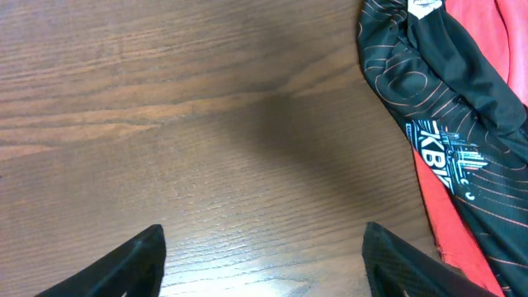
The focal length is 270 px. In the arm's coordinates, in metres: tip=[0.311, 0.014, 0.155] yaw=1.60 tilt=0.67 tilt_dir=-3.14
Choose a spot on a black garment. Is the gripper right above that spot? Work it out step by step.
Black garment: pixel (455, 107)
Where the gripper would land: (259, 225)
Error right in the picture ≈ 0.182 m
Error up in the picture ≈ 0.107 m
Picture right, in the arm's axes = (cos(yaw), sin(yaw)) = (cos(1.60), sin(1.60)) = (-0.029, 1.000)
Picture up, in the arm's axes = (-sin(yaw), cos(yaw)) = (-1.000, -0.029)
Move = error right × picture right + error up × picture up = 0.182 × (-0.029, 1.000) + 0.107 × (-1.000, -0.029) = (-0.112, 0.179) m
New position = tip + move = (0.311, 0.014) + (-0.112, 0.179) = (0.199, 0.193) m
Length of the move = √((-0.112)² + 0.179²) = 0.211 m
Lined up (within 0.02 m)? 0.211 ≥ 0.02, so no
